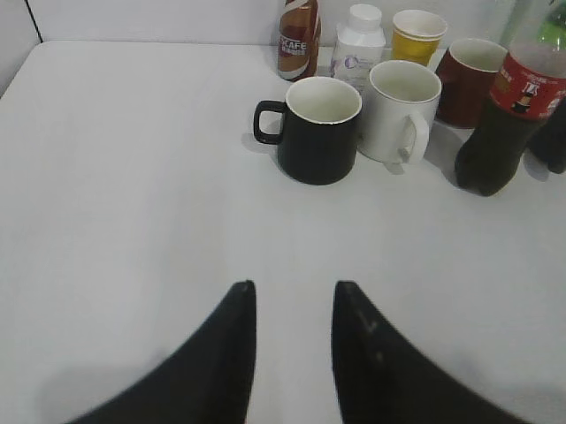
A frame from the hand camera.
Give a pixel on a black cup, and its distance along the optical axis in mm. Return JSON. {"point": [316, 128], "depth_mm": 419}
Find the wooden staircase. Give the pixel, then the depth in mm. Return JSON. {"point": null, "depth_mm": null}
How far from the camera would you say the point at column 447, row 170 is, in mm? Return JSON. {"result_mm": 510}
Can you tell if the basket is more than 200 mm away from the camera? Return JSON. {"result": null}
